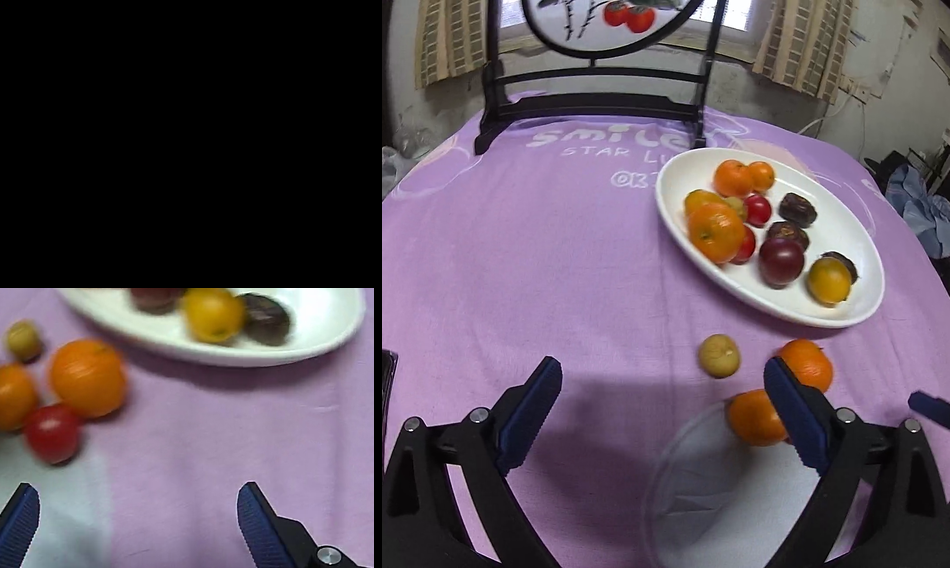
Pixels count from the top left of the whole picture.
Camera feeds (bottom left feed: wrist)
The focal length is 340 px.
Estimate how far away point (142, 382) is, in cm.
20.5
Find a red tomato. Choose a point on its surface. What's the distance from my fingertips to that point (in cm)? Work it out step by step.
Where the fingertips would meet: at (142, 493), depth: about 12.9 cm
Red tomato: at (52, 432), depth: about 15.6 cm
Forward = object depth - fingertip depth = 15.6 - 12.9 = 2.7 cm
Right of the fingertips: about -4.2 cm
Down from the fingertips: about -2.1 cm
Straight-line distance = sqrt(forward^2 + right^2 + down^2) = sqrt(2.7^2 + (-4.2)^2 + (-2.1)^2) = 5.4 cm
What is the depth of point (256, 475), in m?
0.167
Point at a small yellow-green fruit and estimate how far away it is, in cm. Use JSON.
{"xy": [22, 339], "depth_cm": 20.0}
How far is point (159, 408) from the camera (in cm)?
19.3
